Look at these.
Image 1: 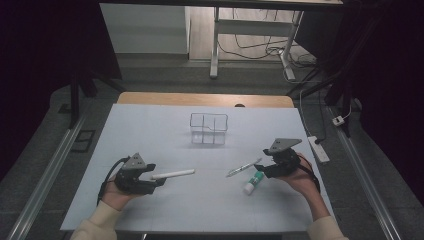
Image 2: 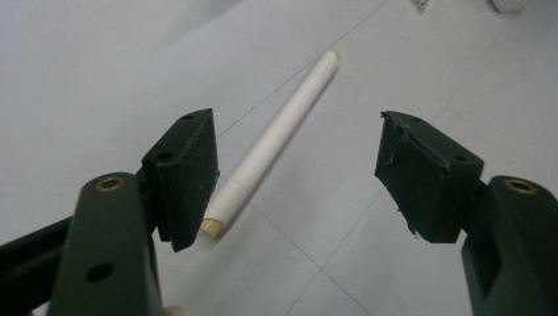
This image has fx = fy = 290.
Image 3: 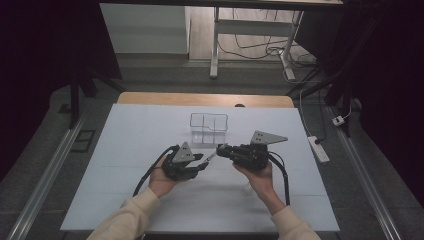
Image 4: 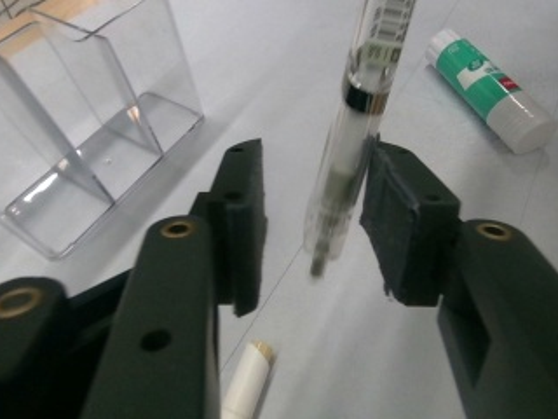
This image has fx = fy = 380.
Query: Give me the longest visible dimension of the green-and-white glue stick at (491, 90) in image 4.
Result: 99 millimeters
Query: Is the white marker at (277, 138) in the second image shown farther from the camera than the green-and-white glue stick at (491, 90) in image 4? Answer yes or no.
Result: no
